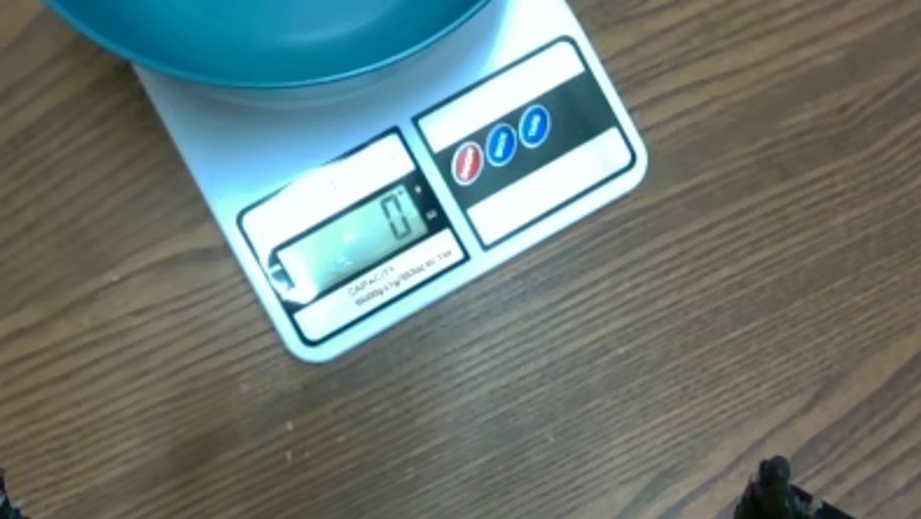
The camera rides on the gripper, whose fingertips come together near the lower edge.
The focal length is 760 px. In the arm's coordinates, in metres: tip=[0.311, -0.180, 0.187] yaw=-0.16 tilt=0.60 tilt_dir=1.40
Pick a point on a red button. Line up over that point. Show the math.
Red button: at (466, 157)
Where the gripper would land: (373, 407)
Error right in the picture: about 0.032 m
Error up in the picture: about 0.090 m
Picture right, in the arm's axes = (cos(yaw), sin(yaw)) = (cos(-0.16), sin(-0.16)) = (0.987, -0.159)
Picture up, in the arm's axes = (-sin(yaw), cos(yaw)) = (0.159, 0.987)
Move = error right * picture right + error up * picture up = 0.032 * (0.987, -0.159) + 0.090 * (0.159, 0.987) = (0.046, 0.084) m
New position = tip + move = (0.311, -0.180) + (0.046, 0.084) = (0.357, -0.096) m
Distance to move = sqrt(0.046^2 + 0.084^2) = 0.096 m
Lined up before moving (within 0.02 m)? 0.096 >= 0.02, so no
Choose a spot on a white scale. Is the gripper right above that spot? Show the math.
White scale: at (393, 176)
Where the gripper would land: (373, 407)
Error right in the picture: about 0.006 m
Error up in the picture: about 0.083 m
Picture right, in the arm's axes = (cos(yaw), sin(yaw)) = (cos(-0.16), sin(-0.16)) = (0.987, -0.159)
Picture up, in the arm's axes = (-sin(yaw), cos(yaw)) = (0.159, 0.987)
Move = error right * picture right + error up * picture up = 0.006 * (0.987, -0.159) + 0.083 * (0.159, 0.987) = (0.019, 0.081) m
New position = tip + move = (0.311, -0.180) + (0.019, 0.081) = (0.330, -0.099) m
Distance to move = sqrt(0.019^2 + 0.081^2) = 0.083 m
Lined up (within 0.02 m)? 0.083 >= 0.02, so no
